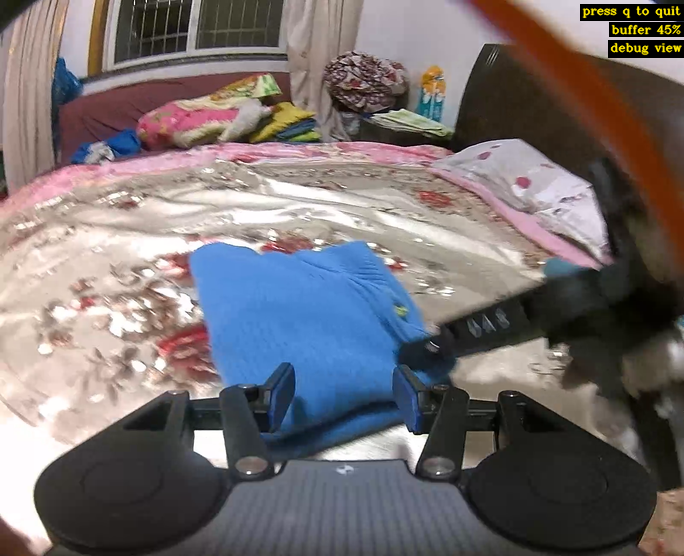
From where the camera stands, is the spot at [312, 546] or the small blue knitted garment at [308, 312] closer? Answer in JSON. {"estimate": "spot at [312, 546]"}
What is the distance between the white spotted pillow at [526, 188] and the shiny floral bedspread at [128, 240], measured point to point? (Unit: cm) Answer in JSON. {"estimate_cm": 83.9}
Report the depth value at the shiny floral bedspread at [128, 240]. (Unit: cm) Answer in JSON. {"estimate_cm": 39.9}
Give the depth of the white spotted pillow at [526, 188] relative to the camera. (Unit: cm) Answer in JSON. {"estimate_cm": 66.3}
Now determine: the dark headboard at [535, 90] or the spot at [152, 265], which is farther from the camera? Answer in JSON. {"estimate": "dark headboard at [535, 90]"}
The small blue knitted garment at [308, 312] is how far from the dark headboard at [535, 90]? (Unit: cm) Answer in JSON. {"estimate_cm": 130.1}
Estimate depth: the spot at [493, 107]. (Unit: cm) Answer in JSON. {"estimate_cm": 108.3}
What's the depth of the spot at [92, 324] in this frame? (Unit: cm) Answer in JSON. {"estimate_cm": 26.1}
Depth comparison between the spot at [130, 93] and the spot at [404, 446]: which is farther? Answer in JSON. {"estimate": "spot at [130, 93]"}
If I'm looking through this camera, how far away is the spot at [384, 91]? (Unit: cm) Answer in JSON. {"estimate_cm": 157.9}
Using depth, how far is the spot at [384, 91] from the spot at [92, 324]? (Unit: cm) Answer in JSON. {"estimate_cm": 186.7}
